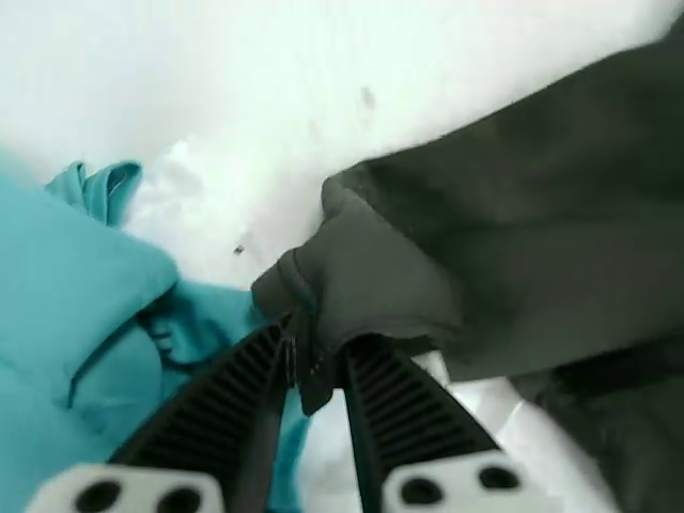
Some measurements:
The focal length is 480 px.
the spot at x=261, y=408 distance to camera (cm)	10
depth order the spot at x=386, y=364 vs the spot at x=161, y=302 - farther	spot at x=161, y=302
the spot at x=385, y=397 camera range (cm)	10
